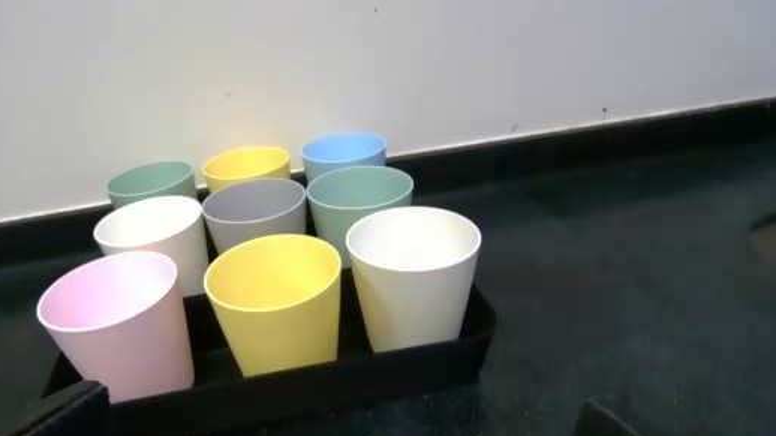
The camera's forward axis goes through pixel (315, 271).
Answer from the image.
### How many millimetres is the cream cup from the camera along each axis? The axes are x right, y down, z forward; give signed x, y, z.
(54, 3, 268)

